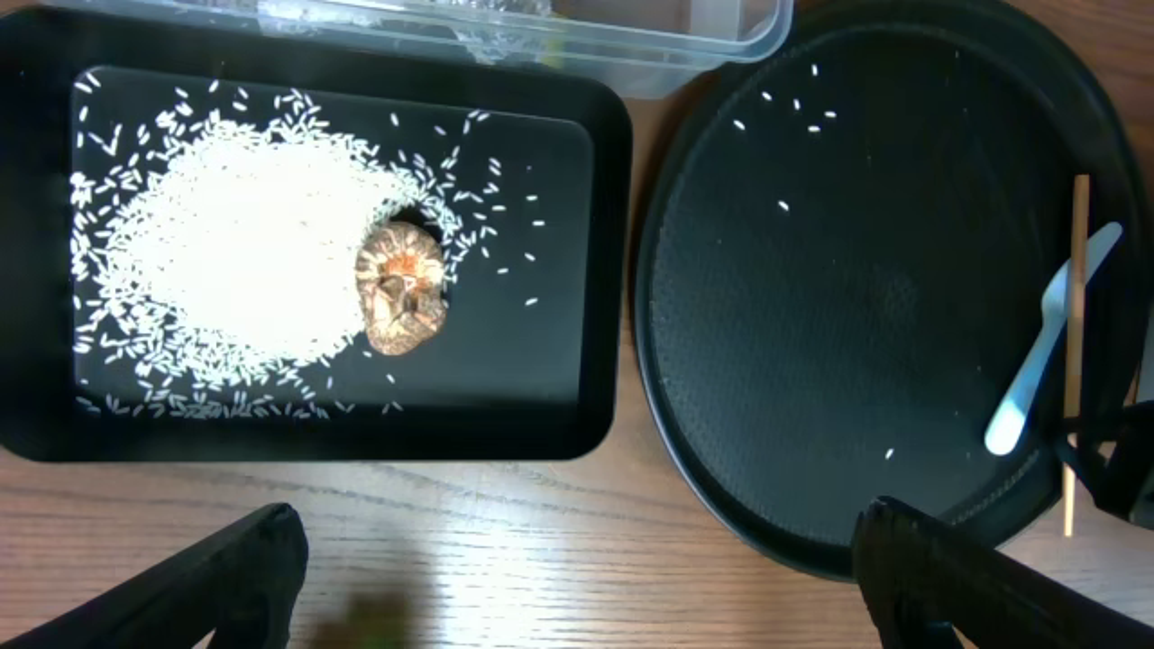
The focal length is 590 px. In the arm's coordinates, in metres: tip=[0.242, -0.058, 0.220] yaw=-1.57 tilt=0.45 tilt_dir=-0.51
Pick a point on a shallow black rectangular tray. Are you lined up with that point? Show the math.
Shallow black rectangular tray: at (507, 384)
Where the gripper would land: (482, 357)
Offset right in the image ≈ 0.013 m
Offset up in the image ≈ -0.015 m
Image right, in the arm's axes = (cos(yaw), sin(yaw)) = (cos(-1.57), sin(-1.57)) = (0.001, -1.000)
Image up, in the arm's axes = (-sin(yaw), cos(yaw)) = (1.000, 0.001)
Move = offset right × image right + offset up × image up = 0.013 × (0.001, -1.000) + (-0.015) × (1.000, 0.001) = (-0.015, -0.013) m
Target = tip + move = (0.242, -0.058) + (-0.015, -0.013) = (0.227, -0.071) m
Length of the move = √((-0.015)² + (-0.013)²) = 0.01985 m
Lined up (within 0.02 m)? 0.01985 < 0.02, so yes
